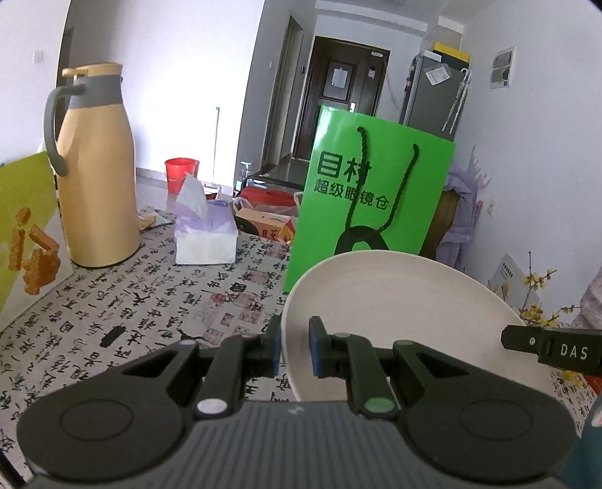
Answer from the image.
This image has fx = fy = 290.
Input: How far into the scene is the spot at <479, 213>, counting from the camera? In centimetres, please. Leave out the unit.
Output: 180.9
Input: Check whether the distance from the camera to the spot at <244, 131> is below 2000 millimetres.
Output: no
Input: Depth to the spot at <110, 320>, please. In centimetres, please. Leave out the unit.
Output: 31.9
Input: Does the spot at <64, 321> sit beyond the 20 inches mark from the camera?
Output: no
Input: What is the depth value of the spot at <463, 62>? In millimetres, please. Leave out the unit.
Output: 2269
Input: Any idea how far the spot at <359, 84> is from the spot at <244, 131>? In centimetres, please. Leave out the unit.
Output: 265.0
